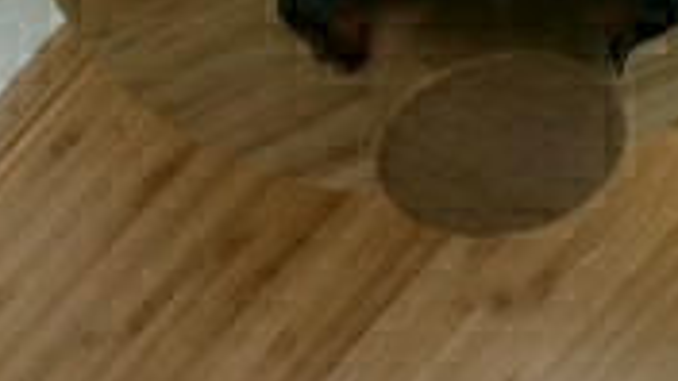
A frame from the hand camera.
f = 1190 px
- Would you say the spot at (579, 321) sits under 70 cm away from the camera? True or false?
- True
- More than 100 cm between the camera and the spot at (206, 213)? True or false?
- False
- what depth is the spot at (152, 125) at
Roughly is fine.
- 42 cm
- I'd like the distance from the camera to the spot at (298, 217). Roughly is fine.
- 41 cm
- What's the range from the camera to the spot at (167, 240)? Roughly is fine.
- 41 cm
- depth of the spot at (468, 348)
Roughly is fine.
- 40 cm
